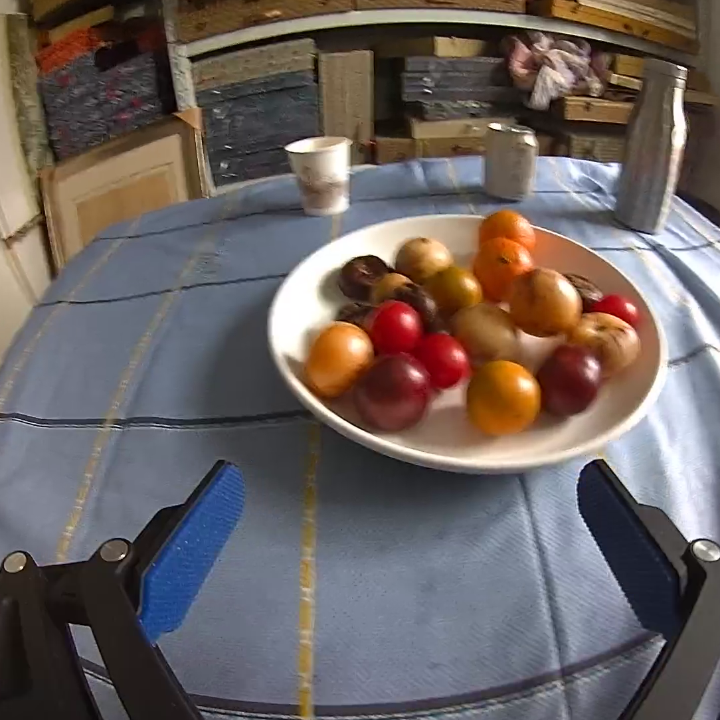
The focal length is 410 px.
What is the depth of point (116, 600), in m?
0.048
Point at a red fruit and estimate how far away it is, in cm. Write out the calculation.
Position in the image: (440, 353)
Opposite edges: (428, 335), (457, 383)
Apparent size = √((457 - 428)² + (383 - 335)²) = 56 px
Physical size ≈ 3.1 cm
Distance = focal length · physical size / apparent size = 410 · 3.1 / 56 = 22.7 cm
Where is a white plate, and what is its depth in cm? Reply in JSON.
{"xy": [443, 440], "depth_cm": 20.5}
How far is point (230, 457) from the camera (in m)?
0.213
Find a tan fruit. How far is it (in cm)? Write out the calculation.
Position in the image: (542, 301)
Opposite edges: (544, 268), (544, 336)
Apparent size = 336 - 268 = 68 px
Physical size ≈ 4.0 cm
Distance = focal length · physical size / apparent size = 410 · 4.0 / 68 = 24.1 cm
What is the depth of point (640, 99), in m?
0.339
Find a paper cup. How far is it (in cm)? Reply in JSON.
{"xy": [317, 161], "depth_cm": 40.8}
